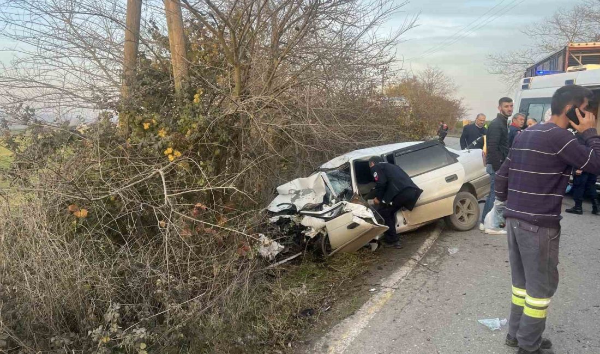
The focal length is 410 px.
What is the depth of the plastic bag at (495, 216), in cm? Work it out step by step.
Edges: (495, 199), (495, 230)
Actual size ≈ 32.7 cm
Size in pixels = 230 − 199 = 31 px
Depth = focal length × actual size / size in pixels = 410 × 32.7 / 31 = 432.5 cm
